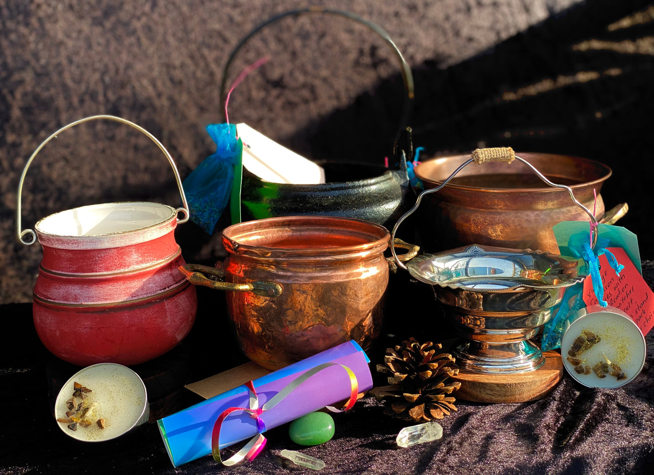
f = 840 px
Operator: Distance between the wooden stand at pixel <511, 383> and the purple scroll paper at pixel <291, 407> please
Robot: Roughly 14.1 cm in a straight line.
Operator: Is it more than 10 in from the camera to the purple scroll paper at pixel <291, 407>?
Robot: Yes
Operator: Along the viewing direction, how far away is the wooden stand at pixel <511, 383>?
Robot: 53.1 cm.
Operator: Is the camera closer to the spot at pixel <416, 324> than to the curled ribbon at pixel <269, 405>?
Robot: No
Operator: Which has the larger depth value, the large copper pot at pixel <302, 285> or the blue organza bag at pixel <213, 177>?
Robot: The blue organza bag.
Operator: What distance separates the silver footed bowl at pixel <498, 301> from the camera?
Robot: Estimated at 52.0 cm.
